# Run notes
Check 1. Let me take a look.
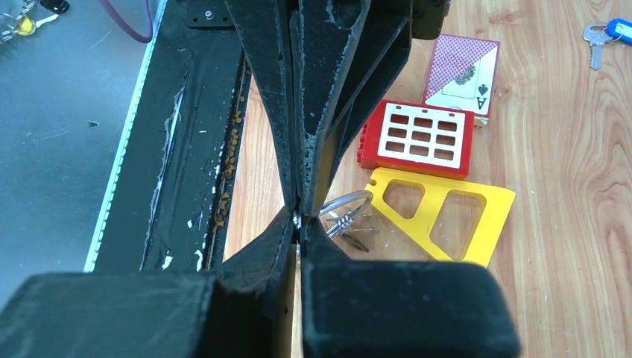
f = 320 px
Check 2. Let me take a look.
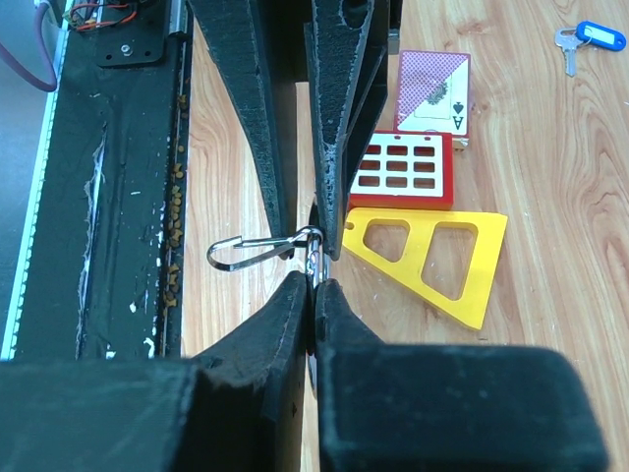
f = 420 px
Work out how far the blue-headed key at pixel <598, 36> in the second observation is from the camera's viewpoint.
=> The depth of the blue-headed key at pixel <598, 36> in the second observation is 38.7 centimeters.
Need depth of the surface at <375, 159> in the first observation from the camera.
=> The depth of the surface at <375, 159> in the first observation is 29.8 centimeters.
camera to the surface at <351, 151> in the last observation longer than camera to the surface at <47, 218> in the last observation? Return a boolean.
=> False
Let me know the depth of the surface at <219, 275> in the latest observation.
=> The camera is separated from the surface at <219, 275> in the latest observation by 36.0 centimeters.
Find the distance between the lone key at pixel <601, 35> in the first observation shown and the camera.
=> The camera is separated from the lone key at pixel <601, 35> in the first observation shown by 33.3 centimeters.
